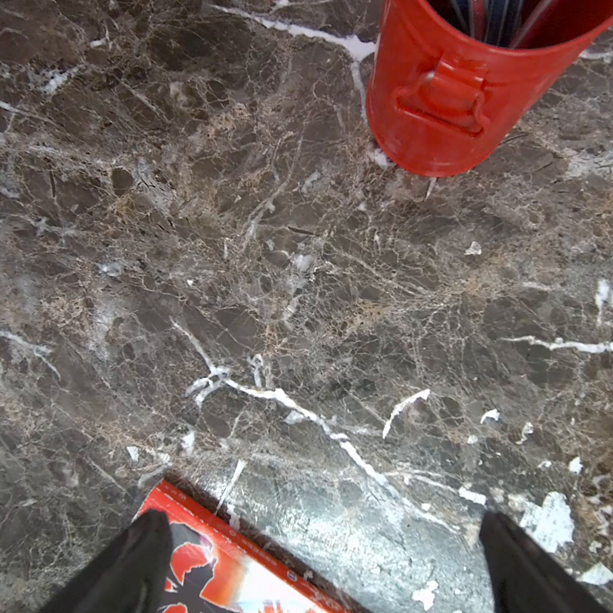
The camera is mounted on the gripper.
Input: Check whether the end effector's approach axis comes within 2 inches of the red cup. Answer in JSON.
Output: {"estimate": false}
Input: How far forward is the red cup, measured from the fingertips along where the gripper points in inches? Answer in JSON.
Output: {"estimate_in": 4.1}
Input: What's the distance between the gripper's fingertips and the comic book in inches? Answer in JSON.
Output: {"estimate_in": 7.5}
